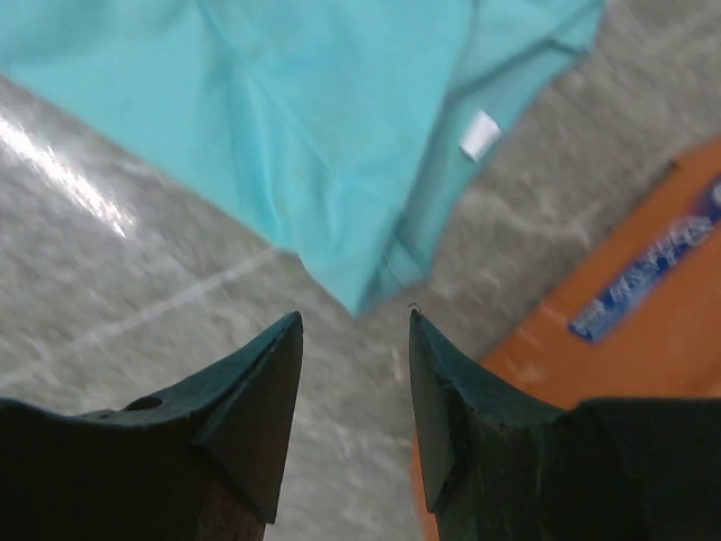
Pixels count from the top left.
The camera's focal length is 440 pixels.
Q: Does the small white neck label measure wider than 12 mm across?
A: Yep
